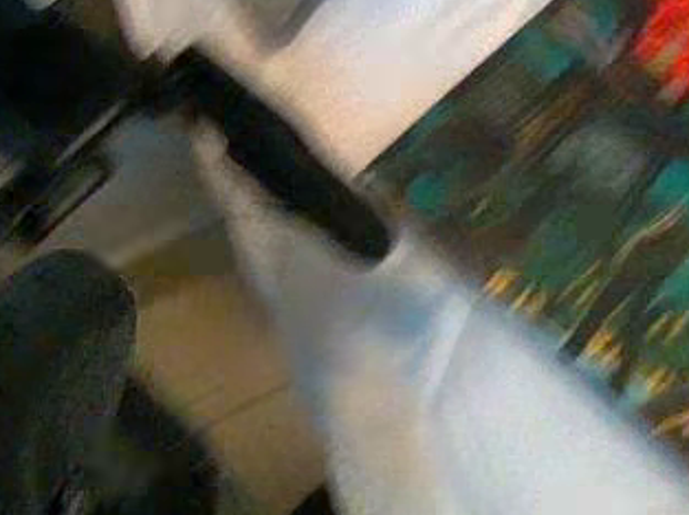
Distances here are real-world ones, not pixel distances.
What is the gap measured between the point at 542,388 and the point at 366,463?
0.226ft

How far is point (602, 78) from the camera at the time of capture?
0.917 feet

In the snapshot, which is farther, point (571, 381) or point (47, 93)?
point (571, 381)

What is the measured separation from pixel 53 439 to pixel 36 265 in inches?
1.17

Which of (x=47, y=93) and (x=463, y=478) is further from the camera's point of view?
(x=463, y=478)

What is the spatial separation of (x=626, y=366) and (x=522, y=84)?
10.3 cm

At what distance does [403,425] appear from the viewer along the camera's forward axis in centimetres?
27.7

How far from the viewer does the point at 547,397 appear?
0.25m

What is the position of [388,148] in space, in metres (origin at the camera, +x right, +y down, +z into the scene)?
(0.015, -0.037, 0.300)

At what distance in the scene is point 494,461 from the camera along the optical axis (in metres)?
0.25

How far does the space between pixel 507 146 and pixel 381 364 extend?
0.08m

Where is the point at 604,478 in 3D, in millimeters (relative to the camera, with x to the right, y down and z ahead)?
(68, 57, 232)

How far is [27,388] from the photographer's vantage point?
0.245ft

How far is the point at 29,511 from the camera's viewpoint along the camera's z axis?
0.07m

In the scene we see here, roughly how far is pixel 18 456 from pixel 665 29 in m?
0.26

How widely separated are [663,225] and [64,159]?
161 millimetres

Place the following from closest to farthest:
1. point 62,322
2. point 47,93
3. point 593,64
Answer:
point 62,322 < point 47,93 < point 593,64

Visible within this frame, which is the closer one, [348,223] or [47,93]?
[47,93]

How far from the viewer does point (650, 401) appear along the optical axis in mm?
229

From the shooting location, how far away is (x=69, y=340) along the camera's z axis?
0.08 m

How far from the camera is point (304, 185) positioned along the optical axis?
0.23 meters

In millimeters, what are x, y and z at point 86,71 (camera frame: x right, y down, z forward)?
(-55, -40, 189)

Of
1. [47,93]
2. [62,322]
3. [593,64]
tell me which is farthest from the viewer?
[593,64]
